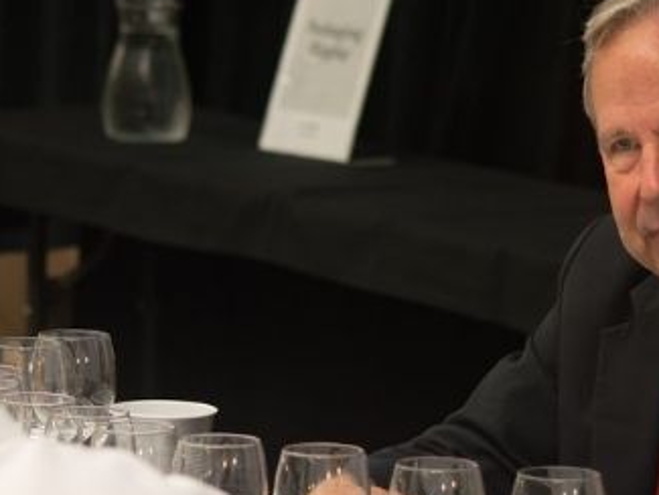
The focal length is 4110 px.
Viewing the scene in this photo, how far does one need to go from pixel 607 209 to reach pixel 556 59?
4.66 feet

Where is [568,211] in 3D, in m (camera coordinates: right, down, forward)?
(0.48, -0.07, 8.21)

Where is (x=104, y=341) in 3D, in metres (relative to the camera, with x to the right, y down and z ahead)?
(-0.28, 0.12, 5.10)

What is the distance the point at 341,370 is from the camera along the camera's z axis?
30.6 ft

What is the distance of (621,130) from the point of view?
5080 millimetres

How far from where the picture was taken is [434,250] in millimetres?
7768

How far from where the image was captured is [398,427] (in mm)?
9067

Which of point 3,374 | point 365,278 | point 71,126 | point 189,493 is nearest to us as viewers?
point 189,493

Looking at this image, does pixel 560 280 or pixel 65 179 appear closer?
pixel 560 280

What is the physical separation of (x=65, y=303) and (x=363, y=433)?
118 centimetres

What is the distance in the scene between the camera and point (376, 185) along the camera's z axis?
862 centimetres

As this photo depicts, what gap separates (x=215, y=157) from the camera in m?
9.13

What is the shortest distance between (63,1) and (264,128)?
2916 mm

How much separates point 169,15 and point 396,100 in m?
0.98

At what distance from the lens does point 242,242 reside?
851 cm

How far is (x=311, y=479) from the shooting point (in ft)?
14.1

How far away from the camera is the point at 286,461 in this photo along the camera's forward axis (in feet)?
14.2

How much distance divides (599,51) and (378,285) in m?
2.93

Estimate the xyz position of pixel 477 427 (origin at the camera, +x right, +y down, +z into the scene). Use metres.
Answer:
(0.20, 0.24, 5.46)

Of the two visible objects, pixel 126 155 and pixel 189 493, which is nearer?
pixel 189 493

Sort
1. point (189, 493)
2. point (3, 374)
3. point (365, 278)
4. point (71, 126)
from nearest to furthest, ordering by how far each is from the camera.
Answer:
1. point (189, 493)
2. point (3, 374)
3. point (365, 278)
4. point (71, 126)

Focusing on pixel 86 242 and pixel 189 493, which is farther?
pixel 86 242

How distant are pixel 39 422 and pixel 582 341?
93cm
